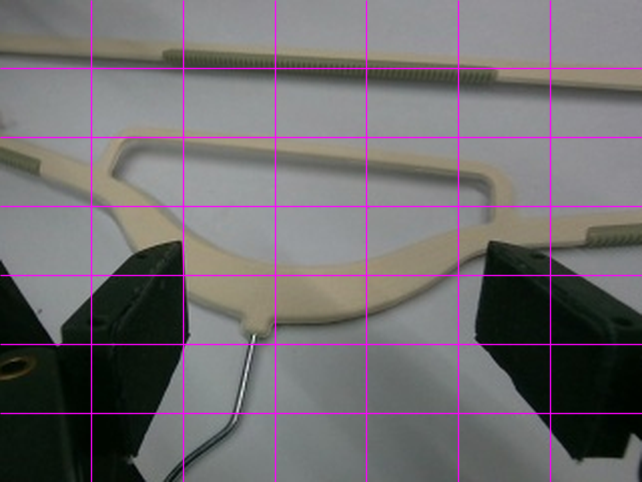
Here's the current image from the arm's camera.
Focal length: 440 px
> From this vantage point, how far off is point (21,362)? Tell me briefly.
It's about 6.1cm away.
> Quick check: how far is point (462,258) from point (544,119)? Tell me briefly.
Just about 8.0cm.
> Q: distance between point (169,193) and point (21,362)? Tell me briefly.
That's roughly 11.3cm.
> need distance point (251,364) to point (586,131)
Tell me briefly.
That's roughly 15.7cm.
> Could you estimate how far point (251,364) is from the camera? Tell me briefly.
Roughly 13.2cm from the viewpoint.
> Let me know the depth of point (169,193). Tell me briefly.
Close to 16.7cm.
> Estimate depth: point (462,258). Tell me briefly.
14.5cm.
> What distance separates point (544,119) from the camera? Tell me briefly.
18.2cm from the camera.
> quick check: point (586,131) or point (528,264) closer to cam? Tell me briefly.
Point (528,264) is the nearer one.
